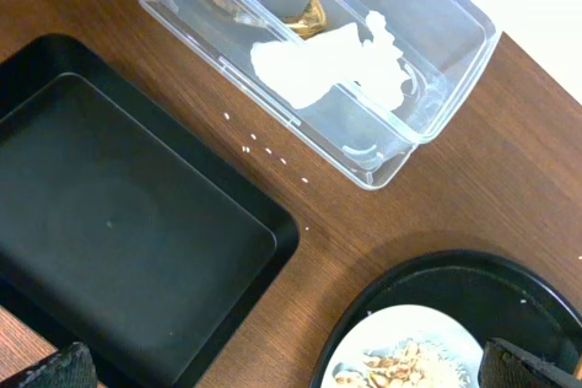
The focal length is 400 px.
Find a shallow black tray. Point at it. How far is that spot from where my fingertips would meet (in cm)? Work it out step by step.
Where the fingertips would meet: pixel (286, 362), depth ≈ 9.5 cm
Shallow black tray: pixel (70, 200), depth ≈ 32.9 cm
Forward = object depth − fingertip depth = 32.9 − 9.5 = 23.4 cm
Right of the fingertips ≈ -18.1 cm
Down from the fingertips ≈ -5.1 cm
Total distance = √(forward² + right² + down²) = √(23.4² + (-18.1)² + (-5.1)²) = 30.0 cm
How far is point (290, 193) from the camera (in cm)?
39.0
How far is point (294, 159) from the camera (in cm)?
40.0
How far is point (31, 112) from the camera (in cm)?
33.8
